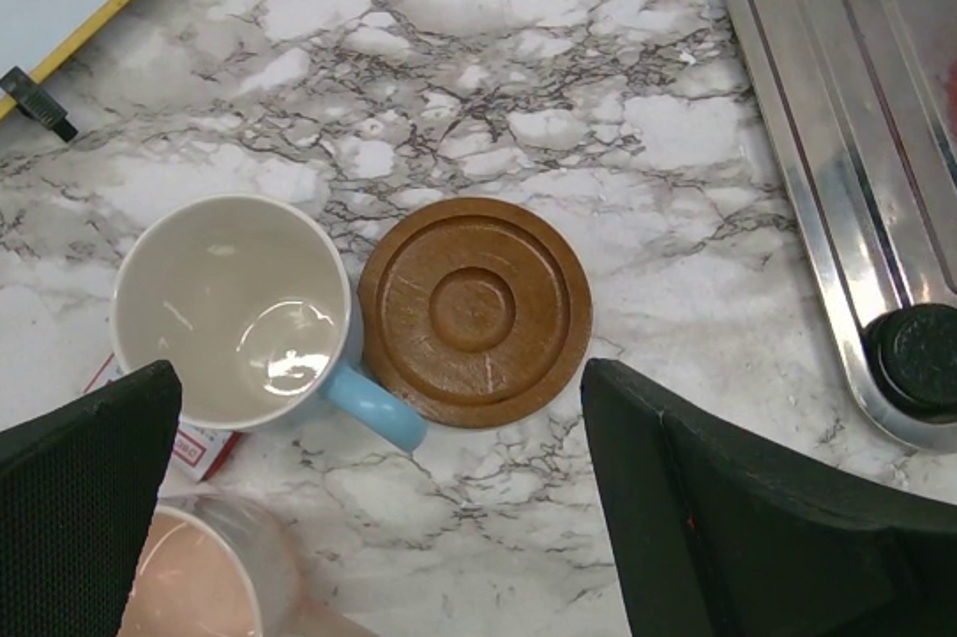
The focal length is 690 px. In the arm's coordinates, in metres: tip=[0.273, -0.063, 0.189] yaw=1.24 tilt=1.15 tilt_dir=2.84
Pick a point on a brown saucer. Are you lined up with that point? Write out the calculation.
Brown saucer: pixel (475, 302)
Going straight down, the gripper lands at: (406, 415)
Gap right in the picture ≈ 0.027 m
Gap up in the picture ≈ 0.059 m
Picture right, in the arm's axes = (cos(yaw), sin(yaw)) = (cos(1.24), sin(1.24)) = (0.325, 0.946)
Picture up, in the arm's axes = (-sin(yaw), cos(yaw)) = (-0.946, 0.325)
Move = gap right × picture right + gap up × picture up = 0.027 × (0.325, 0.946) + 0.059 × (-0.946, 0.325) = (-0.047, 0.045) m
Target = tip + move = (0.273, -0.063) + (-0.047, 0.045) = (0.226, -0.018) m
Length of the move = √((-0.047)² + 0.045²) = 0.065 m
Lined up (within 0.02 m)? 0.065 ≥ 0.02, so no
